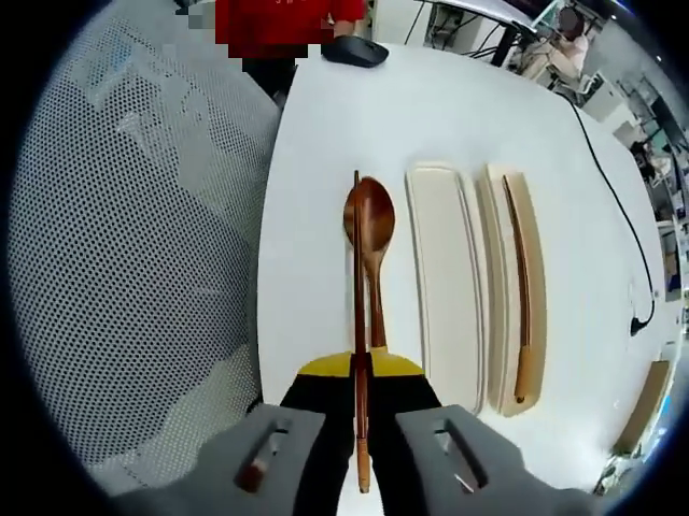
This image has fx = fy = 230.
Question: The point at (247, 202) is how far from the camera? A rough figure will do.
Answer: 0.19 m

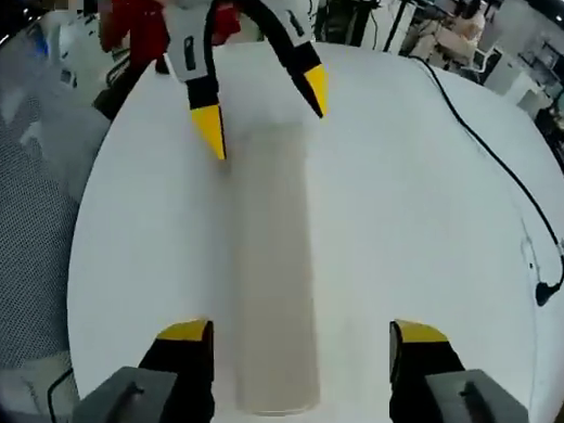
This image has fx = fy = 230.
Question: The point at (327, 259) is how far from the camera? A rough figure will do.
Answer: 0.18 m

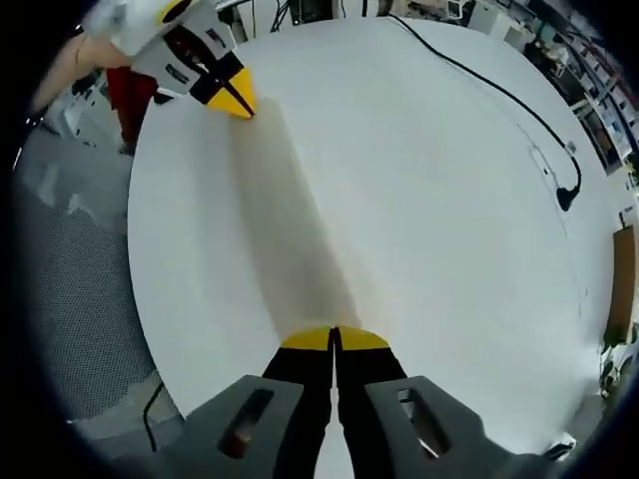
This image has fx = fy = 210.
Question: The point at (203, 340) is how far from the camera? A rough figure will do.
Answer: 0.16 m

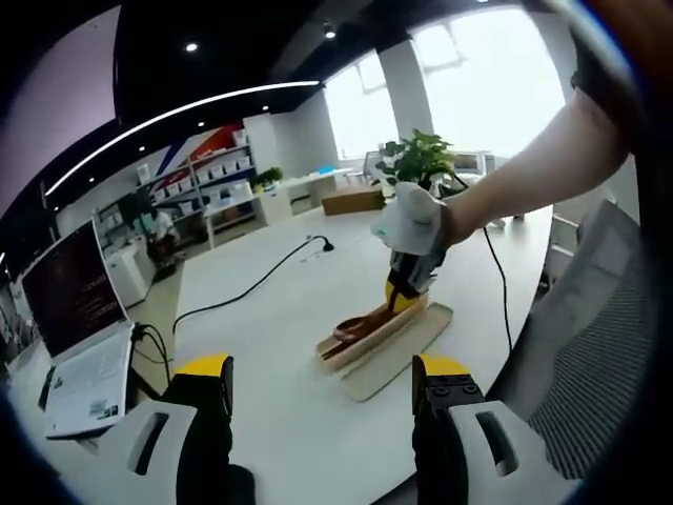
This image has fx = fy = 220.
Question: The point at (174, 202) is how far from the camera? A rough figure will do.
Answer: 4.50 m

